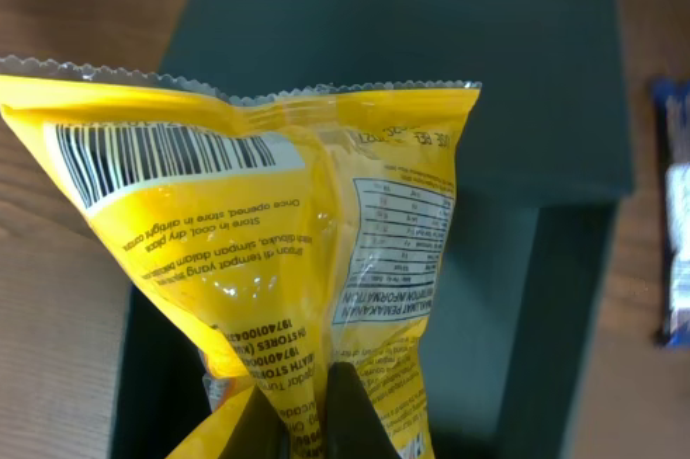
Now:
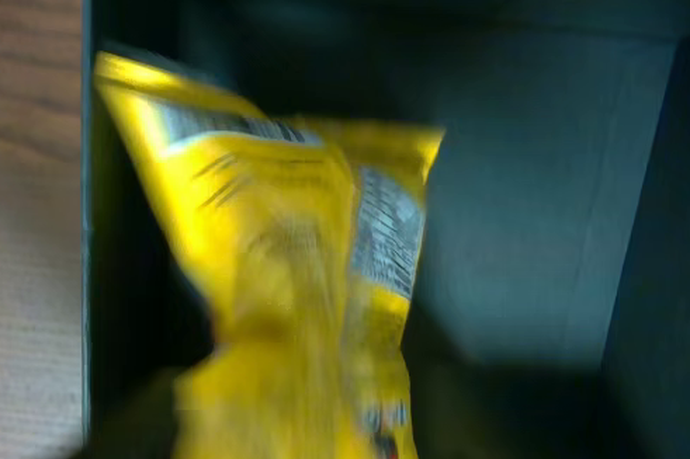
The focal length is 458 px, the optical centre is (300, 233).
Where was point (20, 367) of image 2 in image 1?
[74, 392]
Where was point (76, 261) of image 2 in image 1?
[122, 321]
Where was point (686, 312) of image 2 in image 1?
[529, 401]
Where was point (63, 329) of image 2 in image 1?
[107, 368]
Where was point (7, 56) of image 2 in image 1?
hidden
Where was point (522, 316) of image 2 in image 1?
[432, 394]
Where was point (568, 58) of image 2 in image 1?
[464, 211]
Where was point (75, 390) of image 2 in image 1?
[108, 414]
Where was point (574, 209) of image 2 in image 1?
[471, 317]
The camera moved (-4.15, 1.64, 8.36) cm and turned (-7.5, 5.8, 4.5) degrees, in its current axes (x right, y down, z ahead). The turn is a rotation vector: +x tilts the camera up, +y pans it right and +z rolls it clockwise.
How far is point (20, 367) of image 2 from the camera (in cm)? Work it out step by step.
Match in image 1: (74, 392)
Lens distortion: small
Without the rotation = (74, 392) rotated by (7.5, -5.8, -4.5) degrees = (35, 353)
Disparity in x = 35 - 20 = 15 px
Pixels from centre = 35 - 300 = -265 px
Depth = (focal length * move right - pixels from centre * move ahead) / disparity = (458 * (-4.15) - (-265) * 8.36) / 15 = (-1900.7 - (-2215.4)) / 15 = 314.7 / 15 = 21.0 cm
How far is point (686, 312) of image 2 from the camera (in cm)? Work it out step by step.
Match in image 1: (529, 401)
Lens distortion: small
Without the rotation = (529, 401) rotated by (7.5, -5.8, -4.5) degrees = (476, 315)
Disparity in x = 476 - 686 = -210 px
Pixels from centre = 476 - 300 = 176 px
Depth = (focal length * move right - pixels from centre * move ahead) / disparity = (458 * (-4.15) - 176 * 8.36) / (-210) = (-1900.7 - 1471.36) / (-210) = -3372.06 / (-210) = 16.1 cm
